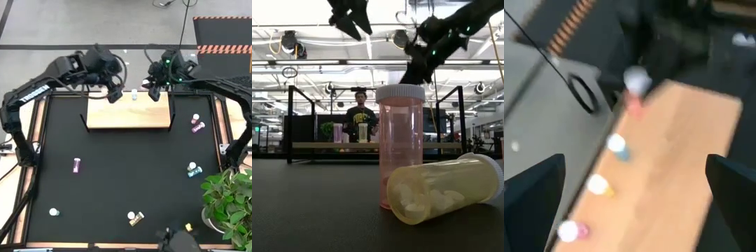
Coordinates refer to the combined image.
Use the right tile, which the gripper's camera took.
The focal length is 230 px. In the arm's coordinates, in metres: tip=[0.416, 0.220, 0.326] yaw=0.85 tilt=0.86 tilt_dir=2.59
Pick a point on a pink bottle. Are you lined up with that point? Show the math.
Pink bottle: at (572, 231)
Going straight down, the gripper lands at: (657, 224)
Offset right in the image ≈ -0.116 m
Offset up in the image ≈ -0.012 m
Image right, in the arm's axes = (cos(yaw), sin(yaw)) = (cos(0.85), sin(0.85)) = (0.660, 0.751)
Image up, in the arm's axes = (-sin(yaw), cos(yaw)) = (-0.751, 0.660)
Move = offset right × image right + offset up × image up = -0.116 × (0.660, 0.751) + (-0.012) × (-0.751, 0.660) = (-0.068, -0.095) m
Goal = tip + move = (0.416, 0.220) + (-0.068, -0.095) = (0.348, 0.125) m
Distance to move = √((-0.068)² + (-0.095)²) = 0.117 m
Lined up (within 0.02 m)? 0.117 ≥ 0.02, so no
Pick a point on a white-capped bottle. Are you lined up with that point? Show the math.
White-capped bottle: at (635, 88)
Going straight down, the gripper lands at: (657, 224)
Offset right in the image ≈ -0.006 m
Offset up in the image ≈ 0.122 m
Image right, in the arm's axes = (cos(yaw), sin(yaw)) = (cos(0.85), sin(0.85)) = (0.660, 0.751)
Image up, in the arm's axes = (-sin(yaw), cos(yaw)) = (-0.751, 0.660)
Move = offset right × image right + offset up × image up = -0.006 × (0.660, 0.751) + 0.122 × (-0.751, 0.660) = (-0.096, 0.076) m
Goal = tip + move = (0.416, 0.220) + (-0.096, 0.076) = (0.320, 0.296) m
Distance to move = √((-0.096)² + 0.076²) = 0.122 m
Lined up (within 0.02 m)? 0.122 ≥ 0.02, so no
